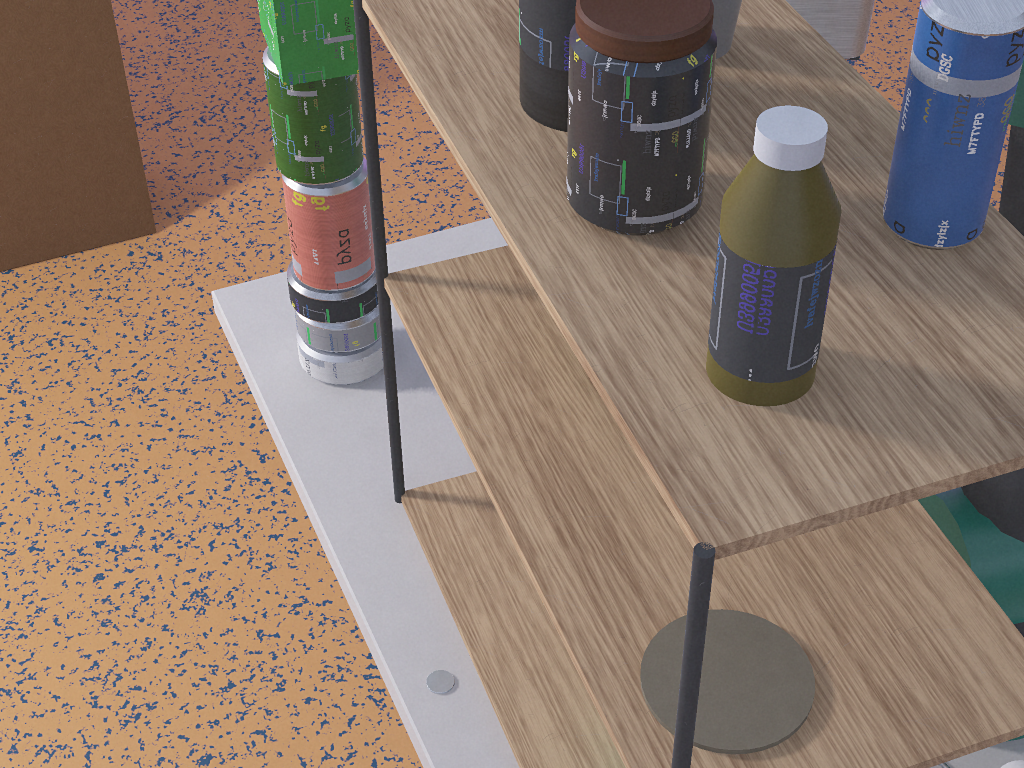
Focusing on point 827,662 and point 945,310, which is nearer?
point 945,310

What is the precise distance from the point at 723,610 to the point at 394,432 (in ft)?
1.401

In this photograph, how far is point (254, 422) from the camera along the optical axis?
8.826 feet

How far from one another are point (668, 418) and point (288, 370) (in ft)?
2.619

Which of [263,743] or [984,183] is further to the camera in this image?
[263,743]

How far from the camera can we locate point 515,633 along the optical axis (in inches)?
49.39

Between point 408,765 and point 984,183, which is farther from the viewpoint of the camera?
point 408,765

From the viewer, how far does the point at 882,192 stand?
0.880m

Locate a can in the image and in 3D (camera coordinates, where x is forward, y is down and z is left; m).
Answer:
[314, 127], at (1.301, -0.208, 0.160)

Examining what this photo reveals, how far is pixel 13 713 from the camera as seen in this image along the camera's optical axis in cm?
225.8

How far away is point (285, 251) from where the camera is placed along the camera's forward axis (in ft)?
9.953

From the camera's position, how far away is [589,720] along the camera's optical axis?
1.194m

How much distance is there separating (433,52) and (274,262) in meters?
2.055

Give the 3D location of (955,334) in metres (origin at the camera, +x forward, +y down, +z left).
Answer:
(0.792, -0.024, -0.219)

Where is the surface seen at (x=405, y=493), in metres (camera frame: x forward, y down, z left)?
(1.367, 0.093, 0.091)

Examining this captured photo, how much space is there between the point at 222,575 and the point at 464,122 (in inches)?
63.97

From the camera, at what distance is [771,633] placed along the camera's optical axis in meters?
0.949

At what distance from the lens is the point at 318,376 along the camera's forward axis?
1476mm

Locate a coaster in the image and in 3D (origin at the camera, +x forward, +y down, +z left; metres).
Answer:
(735, 683), at (0.922, 0.172, -0.128)
